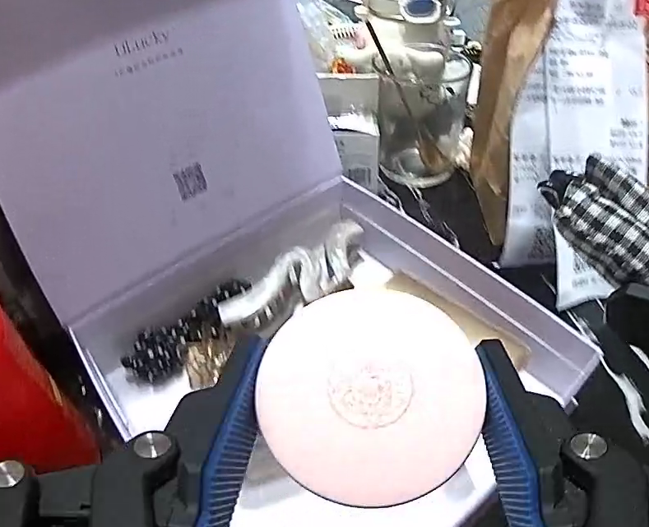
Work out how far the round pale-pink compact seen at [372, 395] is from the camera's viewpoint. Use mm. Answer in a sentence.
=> The round pale-pink compact seen at [372, 395] is at a depth of 104 mm.
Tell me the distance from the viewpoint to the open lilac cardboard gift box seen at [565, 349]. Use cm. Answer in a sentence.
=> Seen from the camera, the open lilac cardboard gift box seen at [565, 349] lies at a depth of 27.1 cm.
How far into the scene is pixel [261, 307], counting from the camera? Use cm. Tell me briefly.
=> Looking through the camera, pixel [261, 307] is about 31.3 cm away.
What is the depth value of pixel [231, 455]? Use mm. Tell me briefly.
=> Looking through the camera, pixel [231, 455] is about 89 mm away.
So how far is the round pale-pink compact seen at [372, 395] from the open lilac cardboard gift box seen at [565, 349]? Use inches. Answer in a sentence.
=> The round pale-pink compact seen at [372, 395] and the open lilac cardboard gift box seen at [565, 349] are 8.4 in apart.
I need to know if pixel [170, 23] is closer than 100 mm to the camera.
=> no
